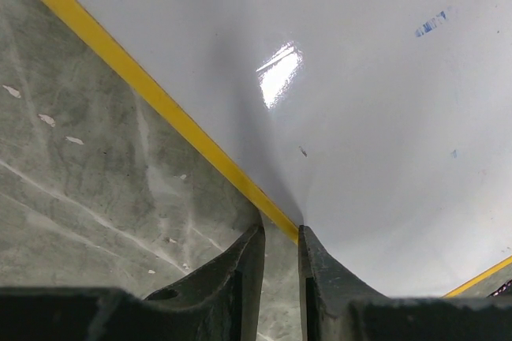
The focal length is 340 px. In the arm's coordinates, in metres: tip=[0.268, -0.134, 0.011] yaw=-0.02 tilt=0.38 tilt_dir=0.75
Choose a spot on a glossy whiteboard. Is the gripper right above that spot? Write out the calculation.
Glossy whiteboard: at (419, 118)
Spot straight below the gripper: (279, 228)
Offset right in the picture ≈ 0.058 m
Offset up in the picture ≈ 0.046 m
Picture right, in the arm's axes = (cos(yaw), sin(yaw)) = (cos(-0.02), sin(-0.02)) = (1.000, -0.020)
Picture up, in the arm's axes = (-sin(yaw), cos(yaw)) = (0.020, 1.000)
Move = offset right × picture right + offset up × picture up = 0.058 × (1.000, -0.020) + 0.046 × (0.020, 1.000) = (0.059, 0.045) m
New position = tip + move = (0.268, -0.134) + (0.059, 0.045) = (0.327, -0.089) m
Length of the move = √(0.059² + 0.045²) = 0.074 m
Lined up (within 0.02 m)? 0.074 ≥ 0.02, so no
